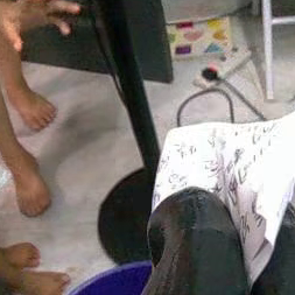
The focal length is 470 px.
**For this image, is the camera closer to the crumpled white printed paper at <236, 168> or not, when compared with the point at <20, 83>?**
Yep

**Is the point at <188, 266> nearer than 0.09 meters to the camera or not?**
Yep

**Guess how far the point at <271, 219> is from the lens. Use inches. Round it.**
That's 3 inches.

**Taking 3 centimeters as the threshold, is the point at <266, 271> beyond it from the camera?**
Yep

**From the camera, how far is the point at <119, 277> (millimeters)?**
The point at <119, 277> sits about 586 millimeters away.

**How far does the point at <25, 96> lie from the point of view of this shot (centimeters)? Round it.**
About 127 centimeters.

